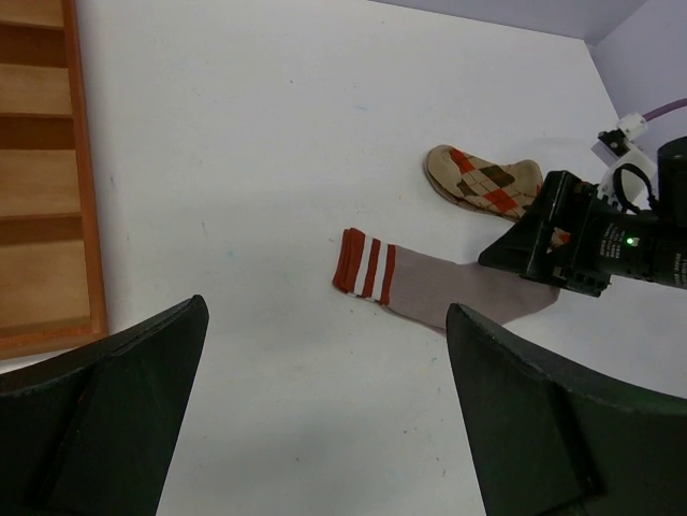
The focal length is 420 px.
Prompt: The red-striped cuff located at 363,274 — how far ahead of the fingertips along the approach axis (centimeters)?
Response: 18.3 cm ahead.

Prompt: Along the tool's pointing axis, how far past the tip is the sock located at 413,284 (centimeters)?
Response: Around 18.8 cm forward.

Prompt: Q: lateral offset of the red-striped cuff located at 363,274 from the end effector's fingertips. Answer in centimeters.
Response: That's 2.5 cm right.

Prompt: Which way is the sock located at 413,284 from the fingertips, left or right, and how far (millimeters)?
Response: It's 81 mm right.

